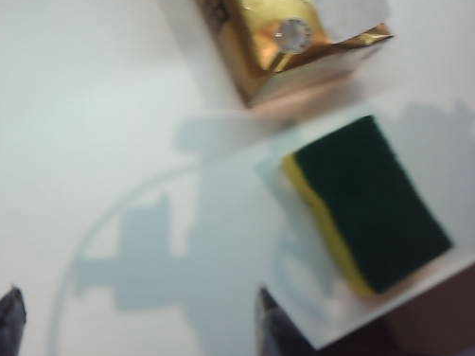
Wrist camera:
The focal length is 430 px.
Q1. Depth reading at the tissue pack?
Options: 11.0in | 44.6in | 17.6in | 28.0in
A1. 11.0in

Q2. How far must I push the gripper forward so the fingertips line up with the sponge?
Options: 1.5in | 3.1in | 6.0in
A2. 6.0in

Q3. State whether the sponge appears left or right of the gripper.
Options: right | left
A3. right

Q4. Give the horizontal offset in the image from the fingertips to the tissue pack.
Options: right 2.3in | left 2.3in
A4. right 2.3in

